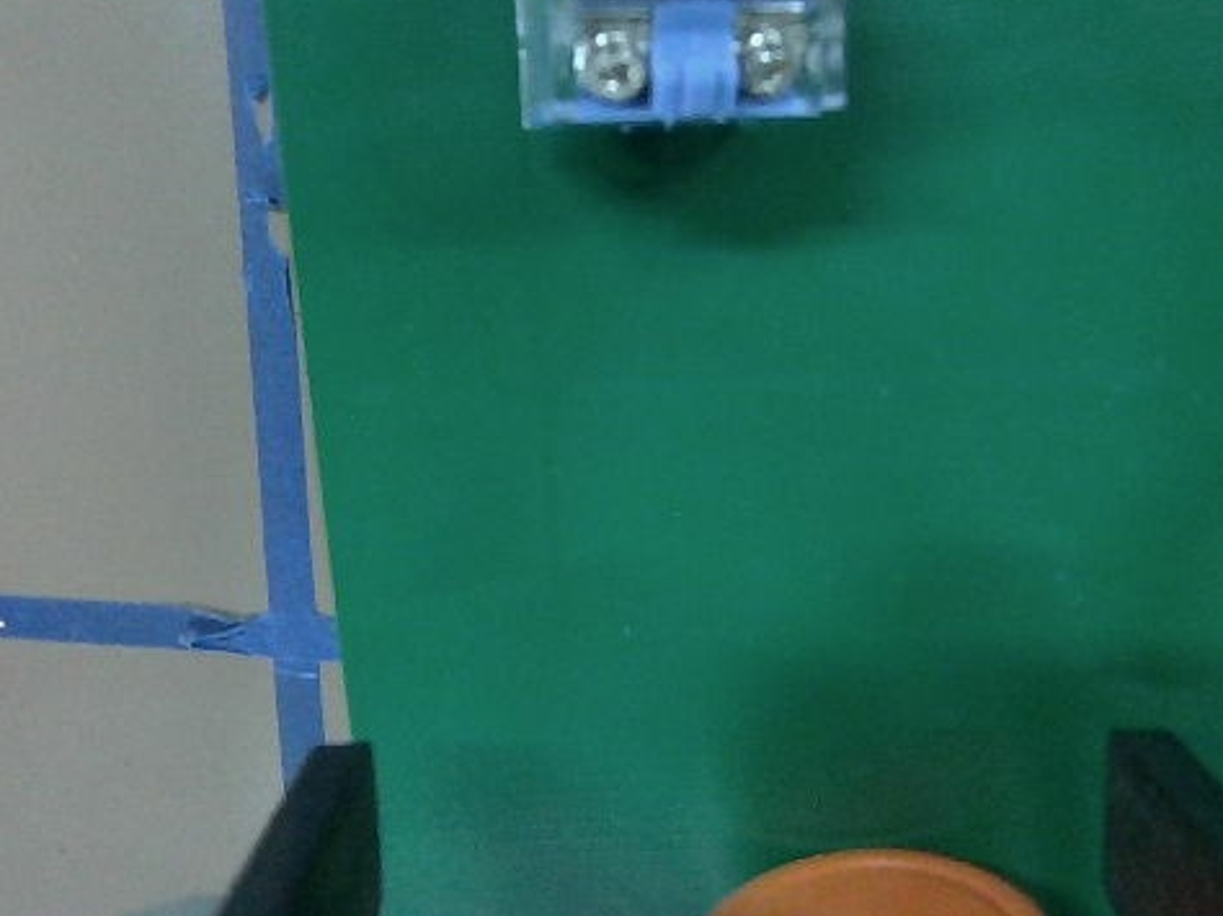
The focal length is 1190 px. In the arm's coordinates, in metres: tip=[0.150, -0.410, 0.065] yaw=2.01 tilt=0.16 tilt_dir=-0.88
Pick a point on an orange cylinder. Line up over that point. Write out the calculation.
Orange cylinder: pixel (857, 906)
Spot straight below the gripper: (738, 757)
Gap right in the image: about 0.016 m
Gap up in the image: about -0.020 m
Image right, in the arm's axes = (cos(yaw), sin(yaw)) = (cos(2.01), sin(2.01)) = (-0.425, 0.905)
Image up, in the arm's axes = (-sin(yaw), cos(yaw)) = (-0.905, -0.425)
Move = gap right * image right + gap up * image up = 0.016 * (-0.425, 0.905) + (-0.020) * (-0.905, -0.425) = (0.011, 0.023) m
New position = tip + move = (0.150, -0.410) + (0.011, 0.023) = (0.161, -0.387) m
Length of the move = sqrt(0.011^2 + 0.023^2) = 0.025 m
Lined up already (within 0.02 m)? 0.025 >= 0.02, so no
